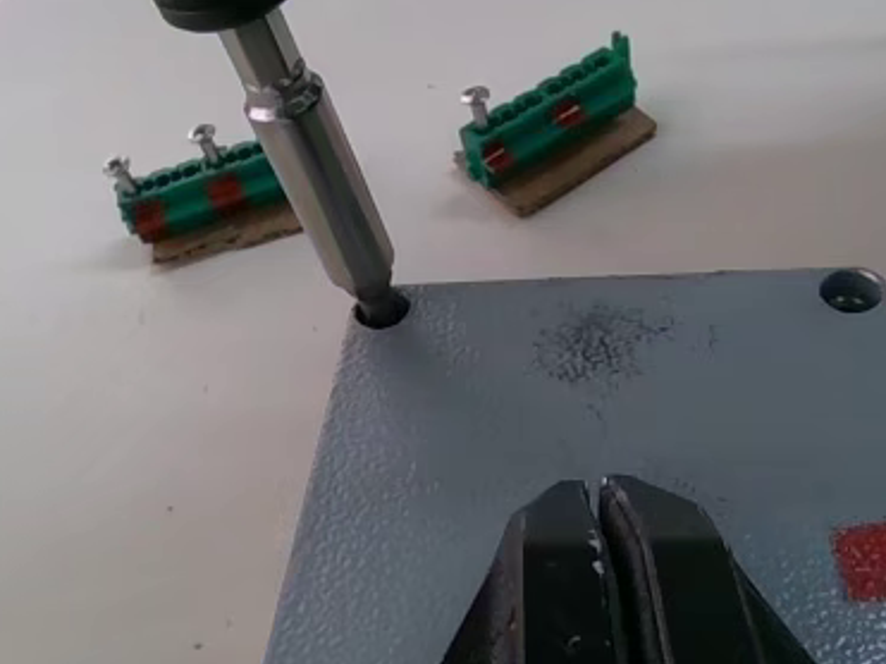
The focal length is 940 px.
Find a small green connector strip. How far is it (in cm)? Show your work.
Location: (555, 115)
Endpoints: (467, 166), (630, 66)
Apparent size = sqrt((630 - 467)^2 + (166 - 66)^2) = 191 px
Real size ≈ 4.7 cm
Distance from the camera = focal length * real size / apparent size = 940 * 4.7 / 191 = 23.1 cm
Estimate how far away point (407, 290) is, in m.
0.132
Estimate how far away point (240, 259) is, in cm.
22.5
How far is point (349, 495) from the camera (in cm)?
11.0
